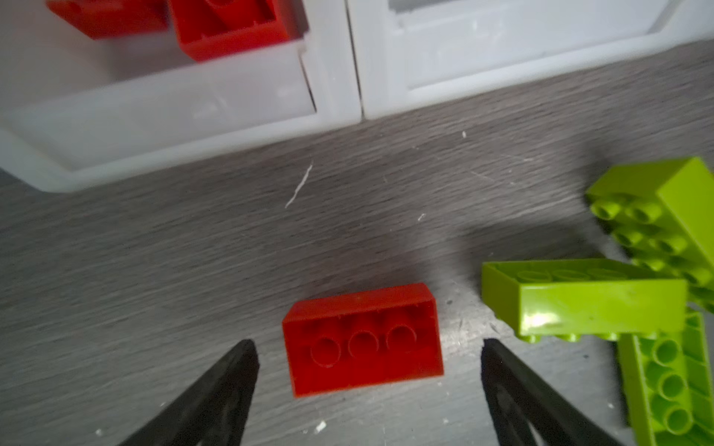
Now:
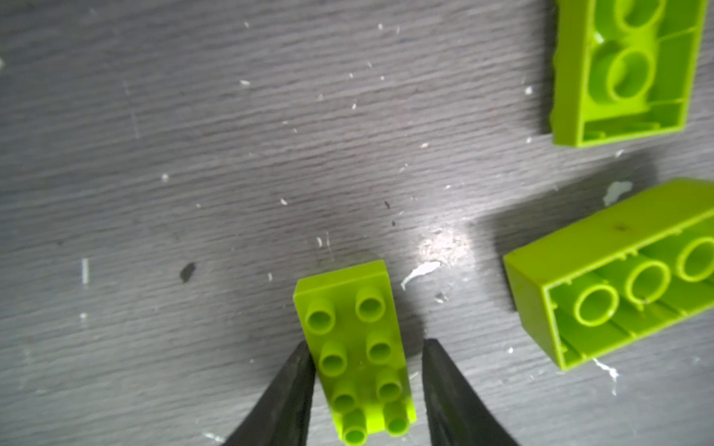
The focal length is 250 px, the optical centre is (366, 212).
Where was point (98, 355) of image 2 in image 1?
out of view
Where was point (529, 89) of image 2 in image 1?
[611, 405]
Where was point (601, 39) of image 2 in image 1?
[653, 391]
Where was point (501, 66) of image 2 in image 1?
[591, 395]
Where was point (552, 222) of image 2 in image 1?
out of view
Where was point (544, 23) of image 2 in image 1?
[613, 372]
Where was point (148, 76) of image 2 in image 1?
[396, 423]
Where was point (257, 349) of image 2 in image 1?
out of view
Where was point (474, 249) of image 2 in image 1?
out of view
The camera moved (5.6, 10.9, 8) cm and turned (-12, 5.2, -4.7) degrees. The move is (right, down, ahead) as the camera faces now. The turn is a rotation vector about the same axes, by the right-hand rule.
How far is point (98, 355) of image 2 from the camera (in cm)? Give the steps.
Match in image 1: out of view, so can't triangulate
Depth ≈ 9.0 cm
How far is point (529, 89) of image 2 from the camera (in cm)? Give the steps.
Match in image 1: (611, 405)
Lens distortion: small, but non-square pixels can throw off triangulation
Depth ≈ 7.8 cm
